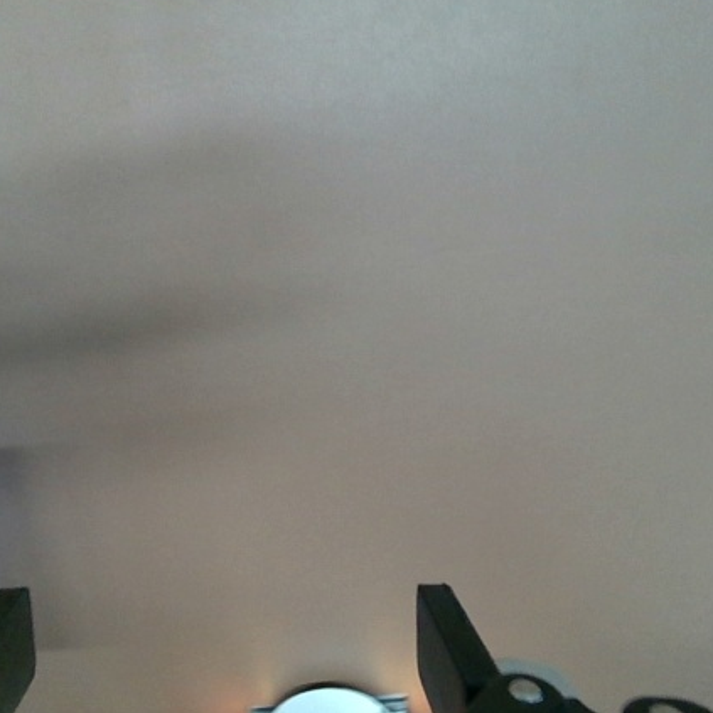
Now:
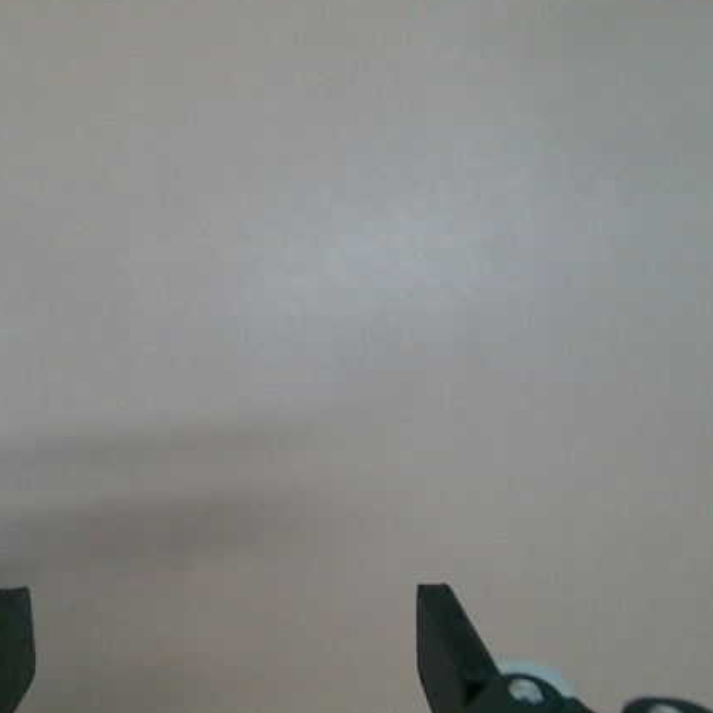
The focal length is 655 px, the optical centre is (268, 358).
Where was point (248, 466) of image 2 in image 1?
[284, 341]
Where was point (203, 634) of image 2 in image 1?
[246, 499]
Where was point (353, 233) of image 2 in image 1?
[400, 69]
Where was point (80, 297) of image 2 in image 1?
[80, 165]
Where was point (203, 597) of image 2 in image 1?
[244, 467]
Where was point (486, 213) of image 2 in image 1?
[567, 34]
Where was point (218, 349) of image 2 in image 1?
[244, 219]
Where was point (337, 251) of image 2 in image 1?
[382, 94]
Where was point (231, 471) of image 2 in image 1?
[266, 347]
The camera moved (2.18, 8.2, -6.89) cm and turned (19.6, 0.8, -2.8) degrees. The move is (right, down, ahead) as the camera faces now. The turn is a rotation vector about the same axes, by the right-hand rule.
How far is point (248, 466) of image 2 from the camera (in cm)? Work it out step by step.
Same point in image 1: (284, 341)
Lens distortion: small
With the camera's turn undone = (284, 341) rotated by (-19.6, -0.8, 2.8) degrees = (270, 573)
Disparity in y = 573 - 466 = 107 px
Pixels from centre = 573 - 358 = 215 px
Depth = (focal length * move down - pixels from centre * move ahead) / disparity = (655 * 8.2 - 215 * (-6.89)) / 107 = (5371 - (-1481.35)) / 107 = 6852.35 / 107 = 64.0 cm
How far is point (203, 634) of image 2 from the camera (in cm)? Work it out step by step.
Same point in image 1: (246, 499)
Lens distortion: small
With the camera's turn undone = (246, 499) rotated by (-19.6, -0.8, 2.8) degrees = (219, 762)
Disparity in y = 762 - 634 = 128 px
Pixels from centre = 762 - 358 = 404 px
Depth = (focal length * move down - pixels from centre * move ahead) / disparity = (655 * 8.2 - 404 * (-6.89)) / 128 = (5371 - (-2783.56)) / 128 = 8154.56 / 128 = 63.7 cm
